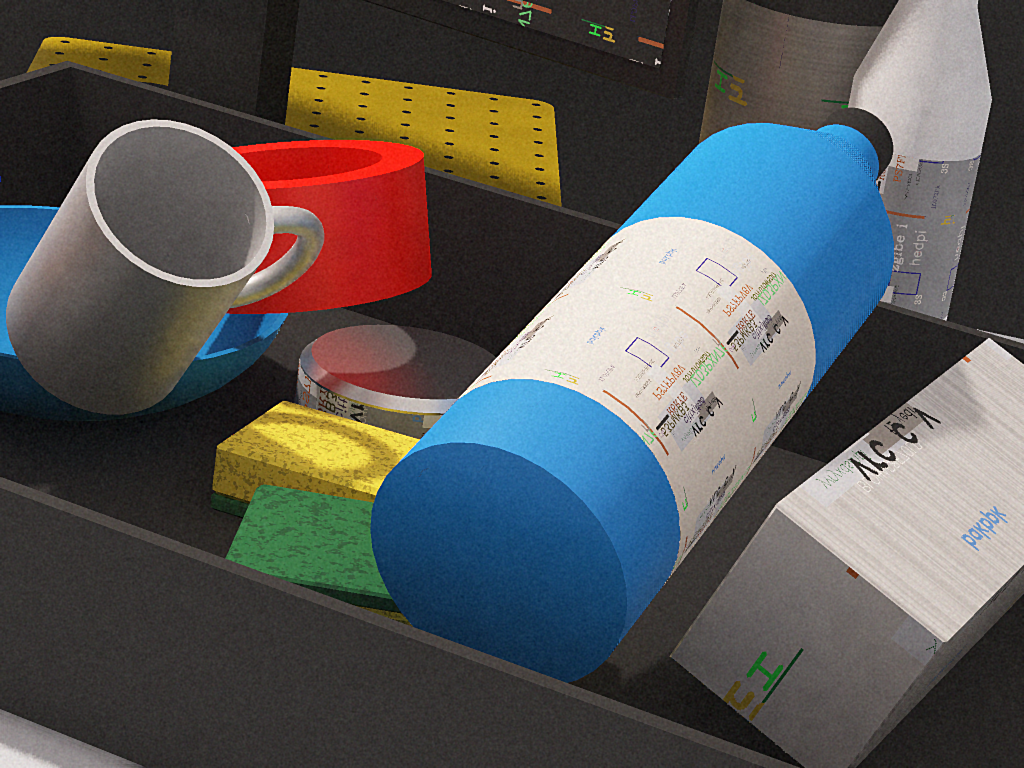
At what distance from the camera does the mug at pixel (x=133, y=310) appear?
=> about 105.2 cm
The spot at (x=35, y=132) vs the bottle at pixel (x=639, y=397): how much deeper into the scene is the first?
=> about 41.8 cm
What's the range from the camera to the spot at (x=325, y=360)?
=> about 117.7 cm
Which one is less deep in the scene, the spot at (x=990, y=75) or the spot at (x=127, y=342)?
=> the spot at (x=127, y=342)
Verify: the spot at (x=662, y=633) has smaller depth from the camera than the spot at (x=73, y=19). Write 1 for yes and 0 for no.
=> 1
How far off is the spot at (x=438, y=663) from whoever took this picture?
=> about 87.8 cm
